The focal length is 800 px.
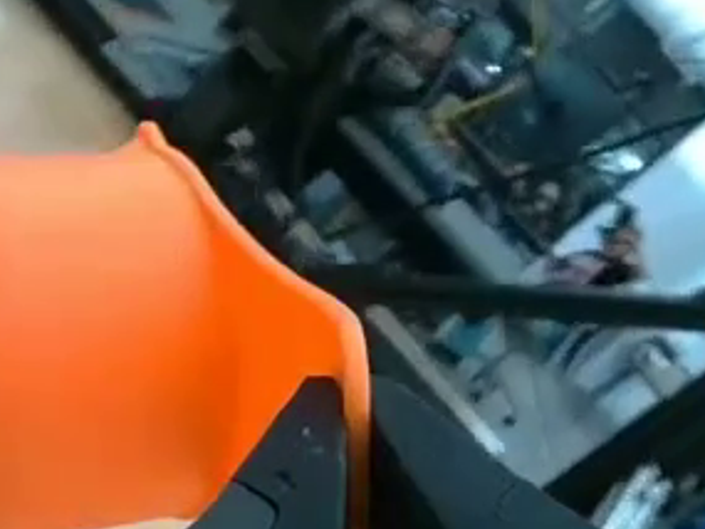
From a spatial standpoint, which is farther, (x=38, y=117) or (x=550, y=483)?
(x=550, y=483)

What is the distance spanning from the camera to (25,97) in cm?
42.8

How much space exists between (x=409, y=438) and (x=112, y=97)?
50.9 cm

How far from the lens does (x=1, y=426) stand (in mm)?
126

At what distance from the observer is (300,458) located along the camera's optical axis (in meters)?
0.08

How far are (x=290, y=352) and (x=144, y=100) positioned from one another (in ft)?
1.51

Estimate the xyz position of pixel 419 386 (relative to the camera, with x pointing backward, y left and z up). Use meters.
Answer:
(-0.588, -0.047, -0.089)

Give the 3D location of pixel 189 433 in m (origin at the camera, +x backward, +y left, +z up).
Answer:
(-0.136, 0.028, -0.029)

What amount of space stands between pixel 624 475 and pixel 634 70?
310.6 cm

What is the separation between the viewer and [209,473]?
0.14 meters

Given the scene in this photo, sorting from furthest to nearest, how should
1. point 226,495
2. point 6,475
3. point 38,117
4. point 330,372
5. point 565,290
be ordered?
point 565,290 > point 38,117 > point 6,475 > point 330,372 > point 226,495

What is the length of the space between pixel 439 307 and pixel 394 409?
445 mm

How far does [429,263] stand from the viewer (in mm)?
945

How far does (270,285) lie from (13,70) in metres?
0.38

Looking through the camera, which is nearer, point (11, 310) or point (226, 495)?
point (226, 495)

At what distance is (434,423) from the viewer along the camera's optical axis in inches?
3.51

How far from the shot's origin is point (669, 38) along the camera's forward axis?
3320 millimetres

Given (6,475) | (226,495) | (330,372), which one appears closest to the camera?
(226,495)

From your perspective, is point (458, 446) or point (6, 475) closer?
point (458, 446)

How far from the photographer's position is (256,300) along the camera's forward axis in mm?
128

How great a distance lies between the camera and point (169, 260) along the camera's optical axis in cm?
13.6

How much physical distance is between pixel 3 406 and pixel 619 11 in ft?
11.66

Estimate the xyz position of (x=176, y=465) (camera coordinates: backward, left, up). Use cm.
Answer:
(-13.7, 3.1, -3.5)
